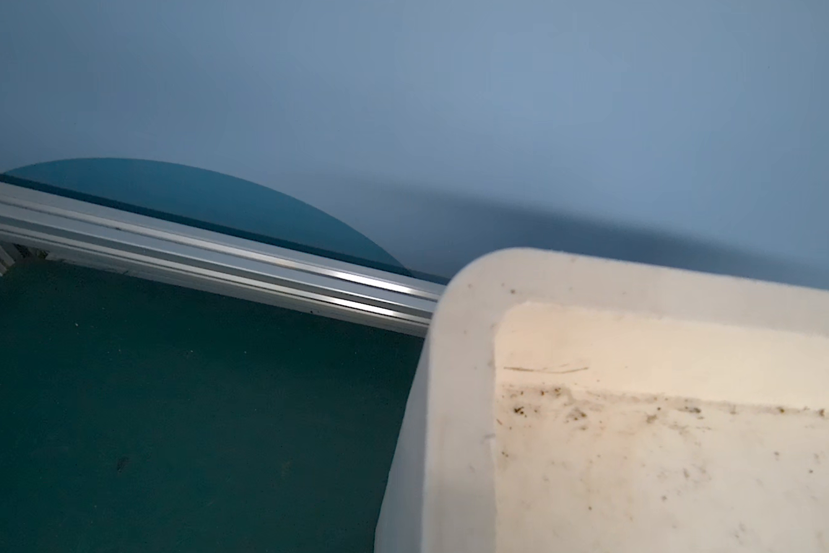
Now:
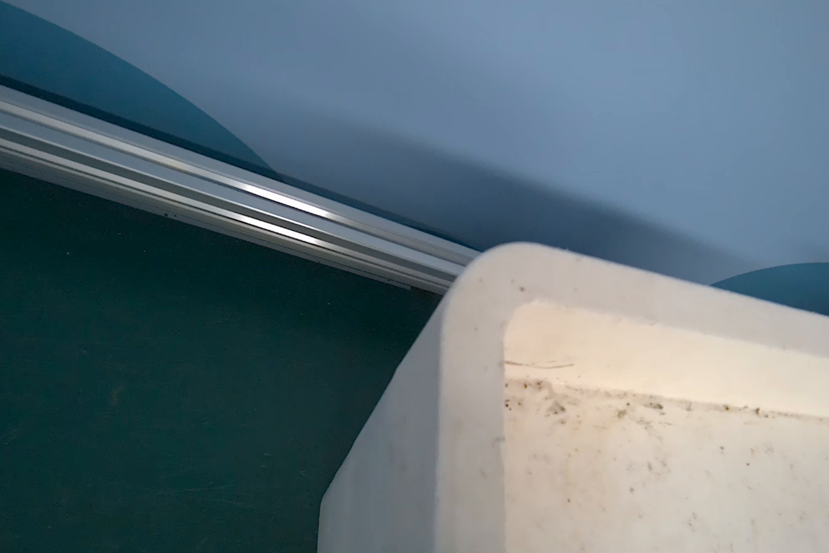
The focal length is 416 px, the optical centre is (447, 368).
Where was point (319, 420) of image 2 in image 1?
hidden
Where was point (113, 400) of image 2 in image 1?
[277, 469]
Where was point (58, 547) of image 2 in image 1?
out of view
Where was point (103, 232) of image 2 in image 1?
[264, 325]
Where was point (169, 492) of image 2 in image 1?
out of view
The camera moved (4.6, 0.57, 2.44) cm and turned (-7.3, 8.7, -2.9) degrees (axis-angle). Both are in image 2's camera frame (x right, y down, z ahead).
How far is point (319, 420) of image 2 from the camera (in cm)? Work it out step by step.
In image 1: hidden, so can't triangulate
Depth ≈ 33.6 cm
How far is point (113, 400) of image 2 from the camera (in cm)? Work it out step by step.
In image 1: (277, 469)
Lens distortion: small
Without the rotation = (277, 469) rotated by (7.3, -8.7, 2.9) degrees = (199, 409)
Shift in x = 199 - 113 = 86 px
Pixels from centre = 199 - 447 = -248 px
Depth = (focal length * move right - pixels from centre * move ahead) / shift = (416 * 4.6 - (-248) * 2.44) / 86 = (1913.6 - (-605.12)) / 86 = 2518.72 / 86 = 29.3 cm
